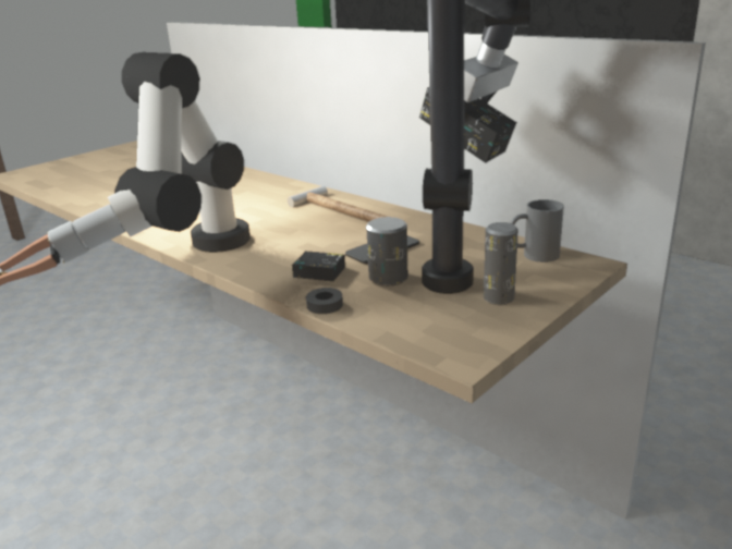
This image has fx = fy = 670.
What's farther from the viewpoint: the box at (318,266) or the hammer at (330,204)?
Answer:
The hammer.
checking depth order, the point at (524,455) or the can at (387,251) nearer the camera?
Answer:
The can at (387,251).
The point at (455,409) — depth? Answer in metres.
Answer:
Around 2.02 meters.
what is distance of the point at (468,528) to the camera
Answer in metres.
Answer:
Around 1.72 meters.
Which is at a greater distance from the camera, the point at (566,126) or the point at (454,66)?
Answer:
The point at (566,126).
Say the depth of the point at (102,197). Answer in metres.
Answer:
Around 1.78 meters.
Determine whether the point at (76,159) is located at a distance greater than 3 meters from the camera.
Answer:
No.
